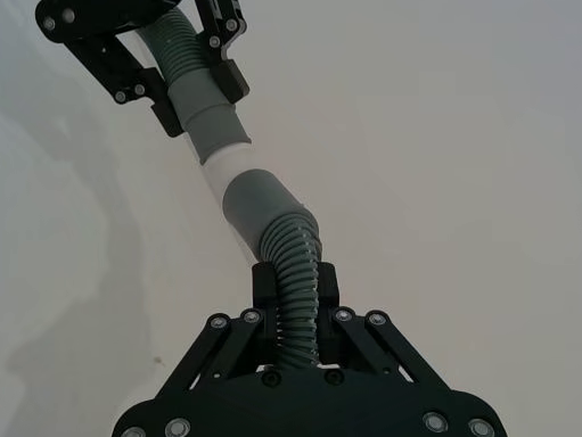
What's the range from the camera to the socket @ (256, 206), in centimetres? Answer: 18.0 cm
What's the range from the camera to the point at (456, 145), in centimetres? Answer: 46.2 cm
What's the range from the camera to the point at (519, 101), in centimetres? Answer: 49.7 cm
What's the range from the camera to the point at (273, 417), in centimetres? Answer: 11.2 cm
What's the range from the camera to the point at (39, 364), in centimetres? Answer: 24.0 cm
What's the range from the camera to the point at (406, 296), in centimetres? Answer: 42.3 cm
